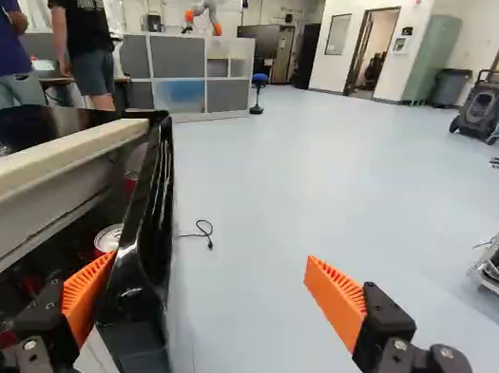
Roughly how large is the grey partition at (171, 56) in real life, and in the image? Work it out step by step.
True span: about 79.2 cm
Edges: (151, 56), (204, 56)
Apparent span = 204 - 151 = 53 px
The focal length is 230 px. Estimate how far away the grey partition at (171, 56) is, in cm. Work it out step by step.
Distance from the camera = focal length * true span / apparent span = 230 * 79.2 / 53 = 343.7 cm
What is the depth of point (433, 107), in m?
5.44
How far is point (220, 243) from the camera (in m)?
1.31
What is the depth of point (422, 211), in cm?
166.4
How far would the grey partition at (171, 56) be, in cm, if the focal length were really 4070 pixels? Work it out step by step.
Distance from the camera = focal length * true span / apparent span = 4070 * 79.2 / 53 = 6082.0 cm
